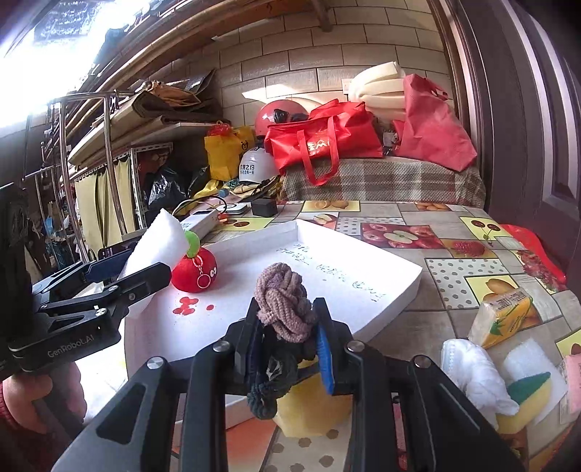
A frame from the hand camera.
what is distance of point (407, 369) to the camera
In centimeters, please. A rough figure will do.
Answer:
Point (407, 369) lies at roughly 7 centimeters from the camera.
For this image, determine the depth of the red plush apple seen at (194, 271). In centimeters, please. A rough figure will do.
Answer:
The red plush apple seen at (194, 271) is at a depth of 27 centimeters.
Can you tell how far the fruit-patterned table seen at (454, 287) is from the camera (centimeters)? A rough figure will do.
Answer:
The range from the camera to the fruit-patterned table seen at (454, 287) is 24 centimeters.
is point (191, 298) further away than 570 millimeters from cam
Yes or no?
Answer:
no
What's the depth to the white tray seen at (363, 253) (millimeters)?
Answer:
The white tray seen at (363, 253) is at a depth of 294 millimeters.
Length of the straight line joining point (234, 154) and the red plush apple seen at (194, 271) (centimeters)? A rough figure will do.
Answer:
Measured in 3D, the distance from point (234, 154) to the red plush apple seen at (194, 271) is 80 centimeters.
